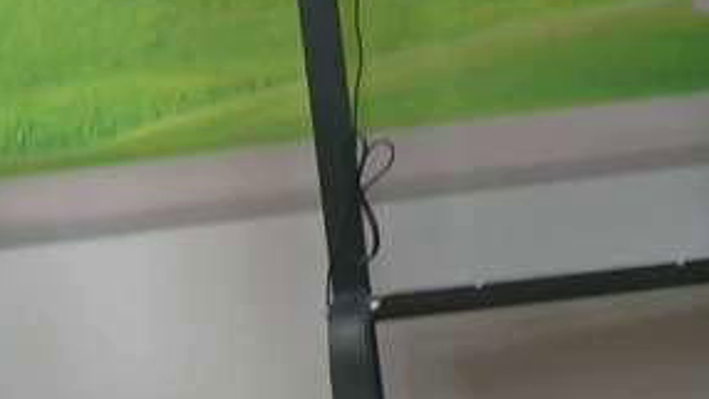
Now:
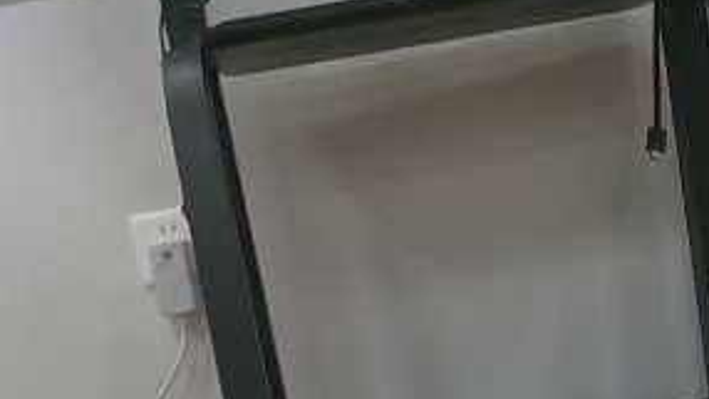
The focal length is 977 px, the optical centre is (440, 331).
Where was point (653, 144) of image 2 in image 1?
out of view
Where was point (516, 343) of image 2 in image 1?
out of view
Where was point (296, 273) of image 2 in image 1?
out of view
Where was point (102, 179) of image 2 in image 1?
[253, 392]
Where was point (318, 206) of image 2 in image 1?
out of view
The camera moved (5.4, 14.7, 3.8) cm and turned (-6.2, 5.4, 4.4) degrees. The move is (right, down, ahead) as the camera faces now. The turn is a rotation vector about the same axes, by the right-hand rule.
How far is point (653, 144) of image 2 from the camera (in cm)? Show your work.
Same point in image 1: out of view, so can't triangulate
Depth by eye ≈ 104.4 cm
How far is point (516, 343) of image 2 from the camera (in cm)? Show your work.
Same point in image 1: out of view, so can't triangulate
Depth by eye ≈ 121.7 cm
